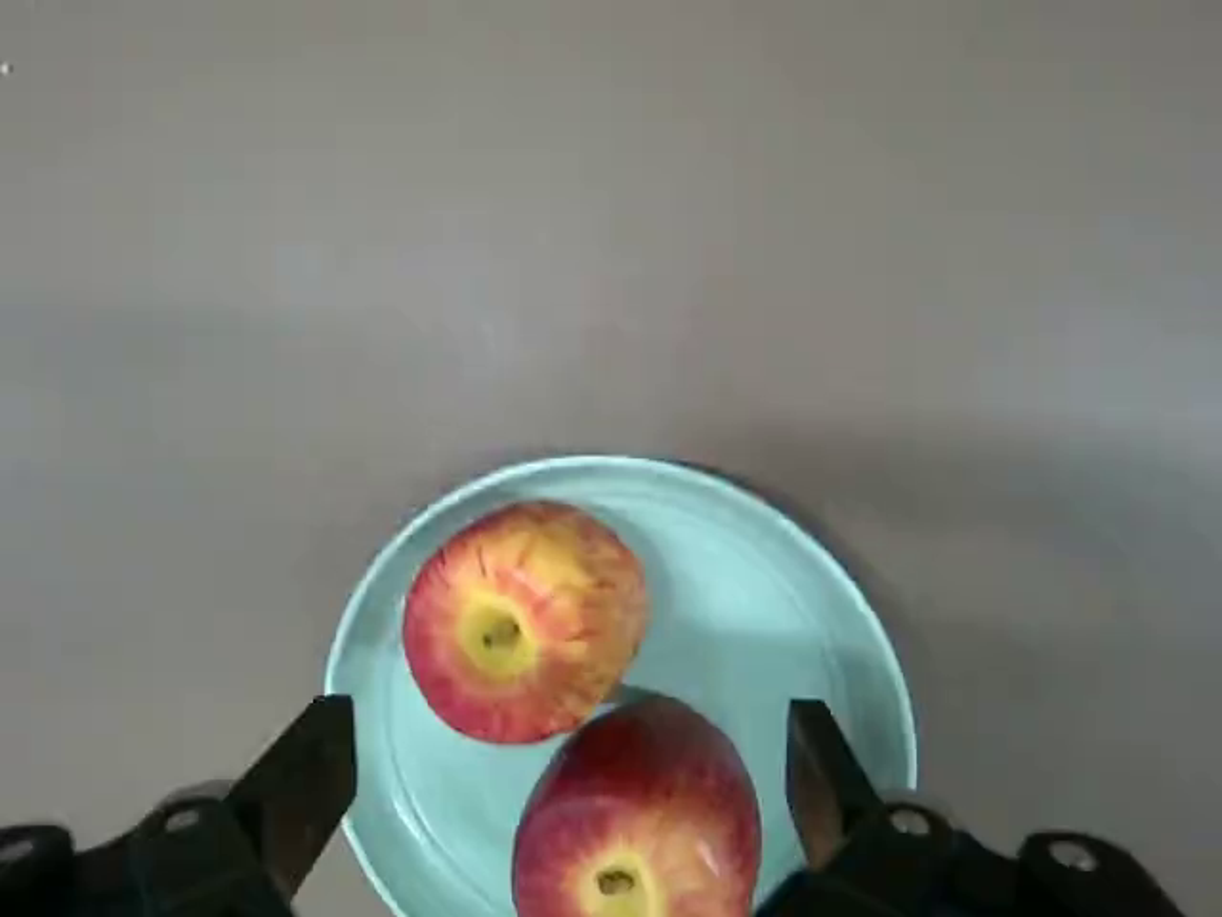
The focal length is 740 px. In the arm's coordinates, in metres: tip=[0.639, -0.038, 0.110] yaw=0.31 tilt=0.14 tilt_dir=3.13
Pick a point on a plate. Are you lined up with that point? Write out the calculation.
Plate: pixel (434, 841)
Spot straight below the gripper: (612, 636)
Offset right in the picture ~ -0.075 m
Offset up in the picture ~ -0.096 m
Picture right, in the arm's axes = (cos(yaw), sin(yaw)) = (cos(0.31), sin(0.31)) = (0.952, 0.305)
Picture up, in the arm's axes = (-sin(yaw), cos(yaw)) = (-0.305, 0.952)
Move = offset right * picture right + offset up * picture up = -0.075 * (0.952, 0.305) + (-0.096) * (-0.305, 0.952) = (-0.042, -0.114) m
New position = tip + move = (0.639, -0.038) + (-0.042, -0.114) = (0.597, -0.152) m
Length of the move = sqrt((-0.042)**2 + (-0.114)**2) = 0.121 m
Lined up (within 0.02 m)? 0.121 >= 0.02, so no
